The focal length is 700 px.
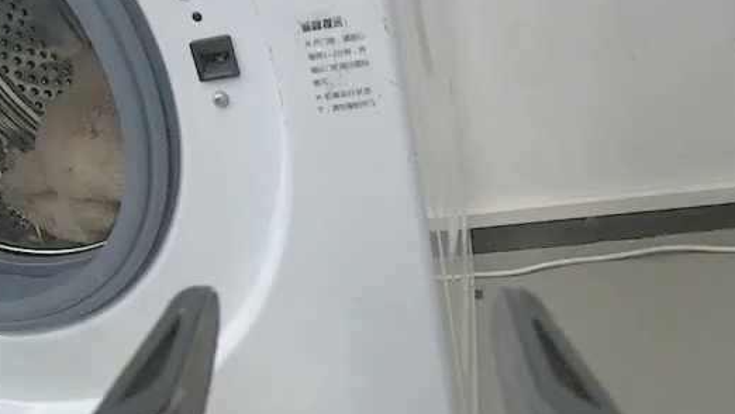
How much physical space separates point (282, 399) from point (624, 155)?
0.633m

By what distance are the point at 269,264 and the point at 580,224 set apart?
0.658 meters

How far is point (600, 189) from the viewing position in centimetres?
94.2

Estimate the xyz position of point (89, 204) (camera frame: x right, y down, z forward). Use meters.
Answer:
(-0.278, -0.003, 0.670)

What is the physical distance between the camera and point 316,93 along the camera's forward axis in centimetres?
34.6

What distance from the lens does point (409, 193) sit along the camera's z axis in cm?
36.7

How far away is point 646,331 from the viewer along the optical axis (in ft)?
2.674

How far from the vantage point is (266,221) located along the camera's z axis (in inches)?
15.94

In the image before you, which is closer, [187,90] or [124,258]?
[187,90]

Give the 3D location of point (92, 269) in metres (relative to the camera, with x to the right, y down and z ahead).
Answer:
(-0.182, 0.040, 0.440)

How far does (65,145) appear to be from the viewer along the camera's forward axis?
643mm

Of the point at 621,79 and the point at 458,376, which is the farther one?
the point at 621,79

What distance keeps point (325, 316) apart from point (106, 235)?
1.227 ft

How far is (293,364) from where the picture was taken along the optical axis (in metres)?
0.434

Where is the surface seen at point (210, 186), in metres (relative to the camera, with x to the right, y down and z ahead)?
(-0.094, -0.012, 0.403)

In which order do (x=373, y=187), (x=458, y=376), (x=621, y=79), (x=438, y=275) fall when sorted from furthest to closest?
1. (x=621, y=79)
2. (x=458, y=376)
3. (x=438, y=275)
4. (x=373, y=187)

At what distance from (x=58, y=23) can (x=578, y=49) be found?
0.586m

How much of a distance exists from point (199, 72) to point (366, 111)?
0.094 meters

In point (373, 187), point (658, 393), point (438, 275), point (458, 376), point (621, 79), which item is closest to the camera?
point (373, 187)

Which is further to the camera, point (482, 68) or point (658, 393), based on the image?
point (482, 68)

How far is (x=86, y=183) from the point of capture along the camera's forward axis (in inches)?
25.32

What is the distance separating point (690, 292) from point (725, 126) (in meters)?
0.210

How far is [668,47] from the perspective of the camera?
0.842 metres
